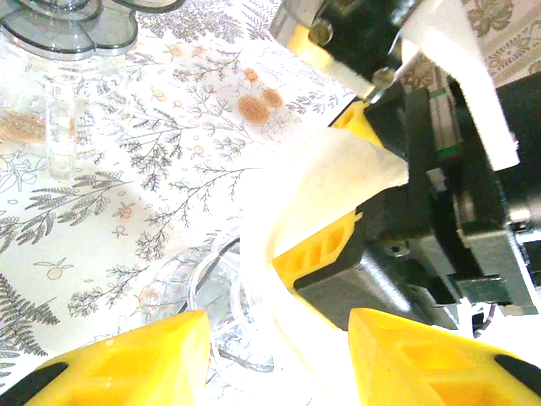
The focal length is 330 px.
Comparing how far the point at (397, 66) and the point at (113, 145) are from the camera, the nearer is the point at (397, 66).
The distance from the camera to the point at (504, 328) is 46.6 centimeters.
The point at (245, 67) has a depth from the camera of 40.7 centimeters.
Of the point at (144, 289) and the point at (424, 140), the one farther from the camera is the point at (144, 289).
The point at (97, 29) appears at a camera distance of 19.4 centimeters.
